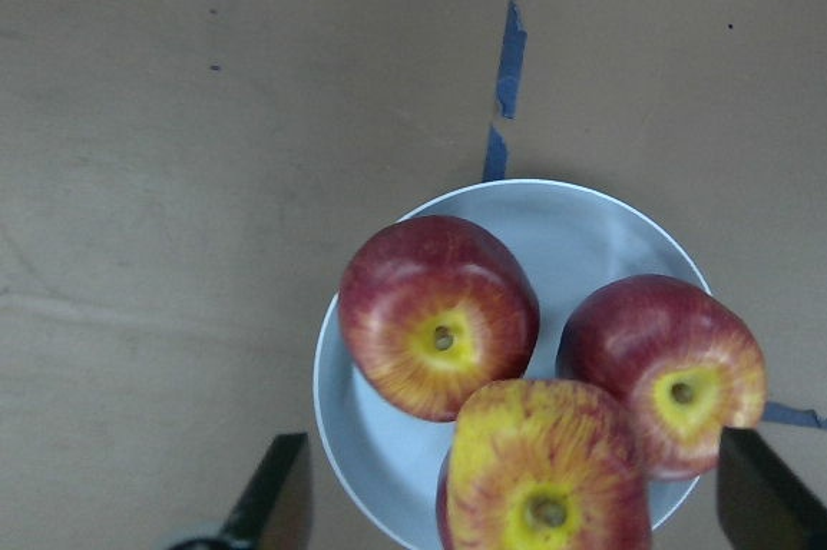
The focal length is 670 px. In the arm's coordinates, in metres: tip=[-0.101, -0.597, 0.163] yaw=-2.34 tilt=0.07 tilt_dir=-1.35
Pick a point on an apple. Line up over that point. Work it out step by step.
Apple: pixel (437, 302)
Spot straight below the gripper: (496, 392)
Offset right in the picture ~ -0.018 m
Offset up in the picture ~ 0.020 m
Picture right, in the arm's axes = (cos(yaw), sin(yaw)) = (cos(-2.34), sin(-2.34)) = (-0.696, -0.718)
Picture up, in the arm's axes = (-sin(yaw), cos(yaw)) = (0.718, -0.696)
Move = offset right * picture right + offset up * picture up = -0.018 * (-0.696, -0.718) + 0.020 * (0.718, -0.696) = (0.027, -0.001) m
Target = tip + move = (-0.101, -0.597) + (0.027, -0.001) = (-0.074, -0.598) m
Distance to move = sqrt(0.027**2 + (-0.001)**2) = 0.027 m
Lined up already (within 0.02 m)? 0.027 >= 0.02, so no
